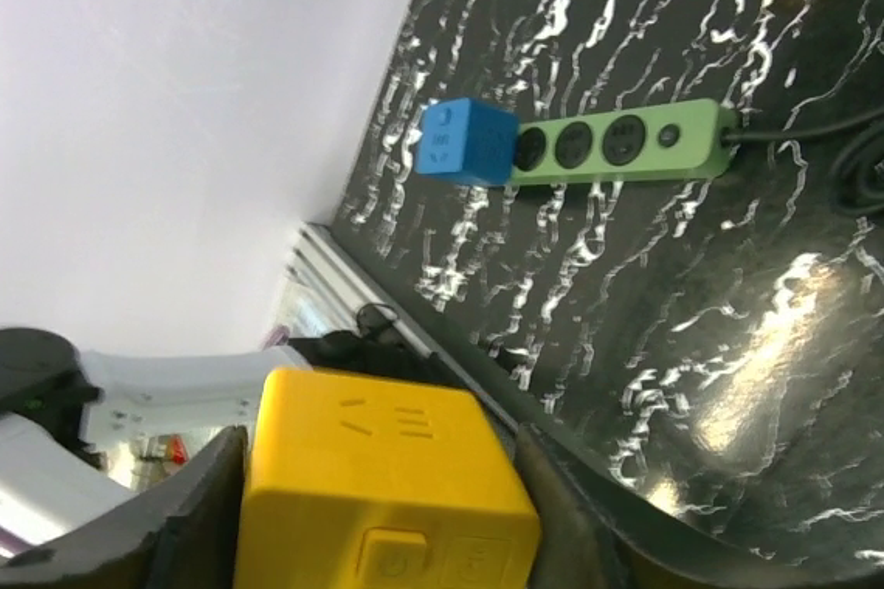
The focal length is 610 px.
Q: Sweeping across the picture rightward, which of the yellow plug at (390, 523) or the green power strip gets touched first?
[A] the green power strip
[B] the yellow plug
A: [B]
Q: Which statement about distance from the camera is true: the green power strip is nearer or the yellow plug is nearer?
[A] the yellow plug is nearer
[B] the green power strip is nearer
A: [A]
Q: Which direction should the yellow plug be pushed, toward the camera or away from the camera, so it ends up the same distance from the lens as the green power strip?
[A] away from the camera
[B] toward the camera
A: [A]
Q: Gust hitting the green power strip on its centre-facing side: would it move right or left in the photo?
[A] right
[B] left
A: [A]
